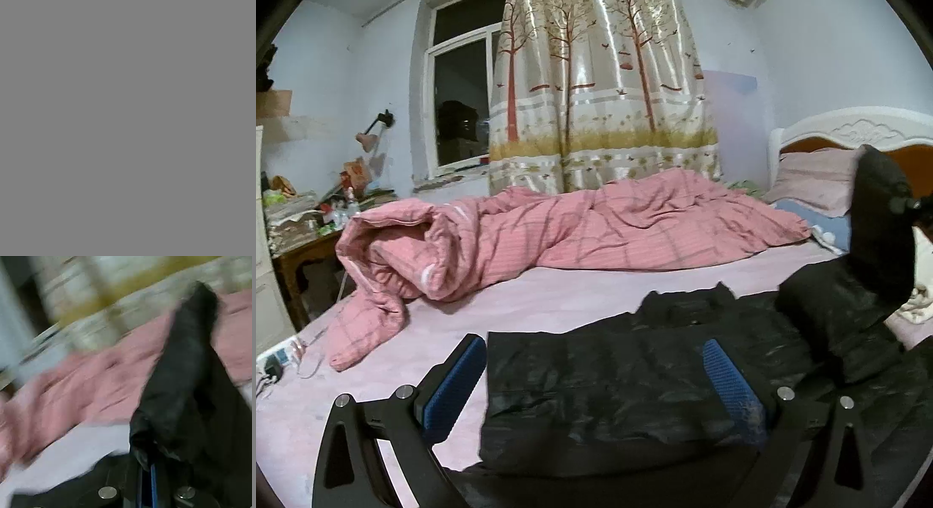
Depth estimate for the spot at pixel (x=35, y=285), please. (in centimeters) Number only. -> 164.3
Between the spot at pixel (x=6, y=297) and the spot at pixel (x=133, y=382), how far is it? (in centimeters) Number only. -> 166.1
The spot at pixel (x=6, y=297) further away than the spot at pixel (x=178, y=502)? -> yes
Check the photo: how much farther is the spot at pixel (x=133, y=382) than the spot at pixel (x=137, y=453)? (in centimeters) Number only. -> 63.9
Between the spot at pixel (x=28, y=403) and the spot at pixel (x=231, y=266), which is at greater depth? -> spot at pixel (x=231, y=266)
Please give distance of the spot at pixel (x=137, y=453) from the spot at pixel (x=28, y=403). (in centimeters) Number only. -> 83.6
